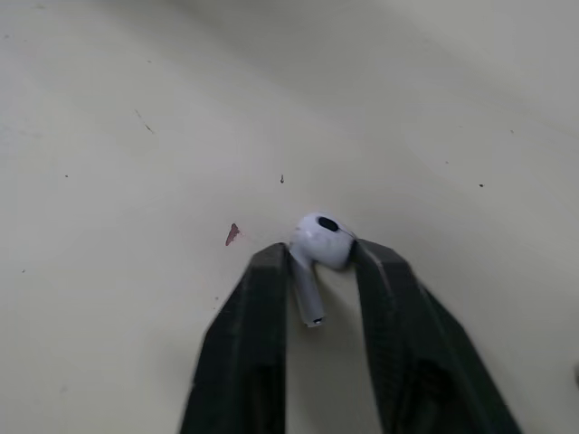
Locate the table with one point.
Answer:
(137, 90)

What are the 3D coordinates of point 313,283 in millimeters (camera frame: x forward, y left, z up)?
(100, -6, -19)

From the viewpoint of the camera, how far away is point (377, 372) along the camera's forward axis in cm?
7.6

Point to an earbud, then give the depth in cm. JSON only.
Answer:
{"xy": [321, 238], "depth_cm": 9.7}

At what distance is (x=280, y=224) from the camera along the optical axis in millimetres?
111

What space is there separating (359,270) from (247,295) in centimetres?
3.0

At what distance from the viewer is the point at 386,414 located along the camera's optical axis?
2.79 inches

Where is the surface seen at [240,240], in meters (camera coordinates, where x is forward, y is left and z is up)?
(0.110, 0.016, -0.007)

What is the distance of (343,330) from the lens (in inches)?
3.99

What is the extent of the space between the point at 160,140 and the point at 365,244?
81mm

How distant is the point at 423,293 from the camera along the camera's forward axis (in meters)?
0.07

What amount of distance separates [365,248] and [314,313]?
0.082 feet

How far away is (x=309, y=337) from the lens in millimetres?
101

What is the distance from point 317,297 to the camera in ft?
0.33

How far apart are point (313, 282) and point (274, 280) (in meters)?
0.03

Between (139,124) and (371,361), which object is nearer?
(371,361)

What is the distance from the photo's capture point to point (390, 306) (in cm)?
6.9
